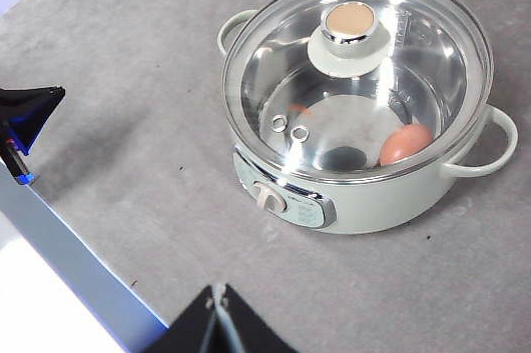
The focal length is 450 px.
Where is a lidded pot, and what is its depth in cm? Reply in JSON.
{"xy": [372, 197], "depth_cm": 39.3}
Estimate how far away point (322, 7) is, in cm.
47.3
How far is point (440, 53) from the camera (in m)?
0.439
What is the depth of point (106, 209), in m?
0.580
